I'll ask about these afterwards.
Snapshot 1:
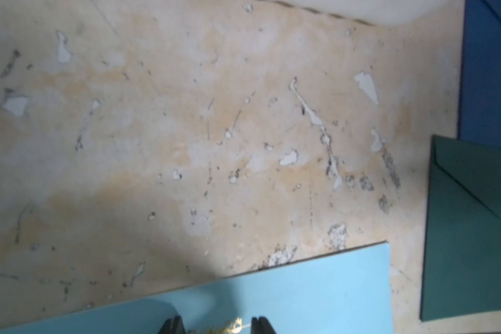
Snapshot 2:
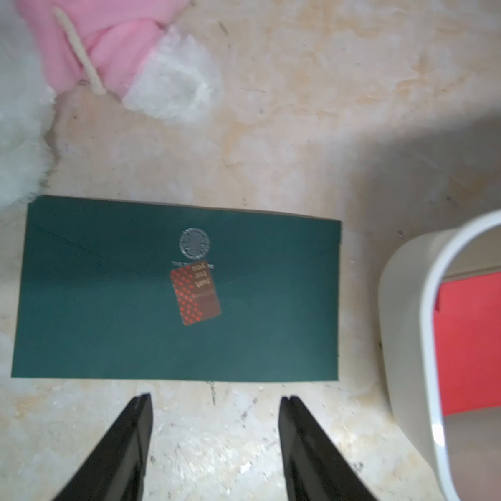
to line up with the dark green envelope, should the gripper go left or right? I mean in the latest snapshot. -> Left.
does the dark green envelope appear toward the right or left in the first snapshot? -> Right.
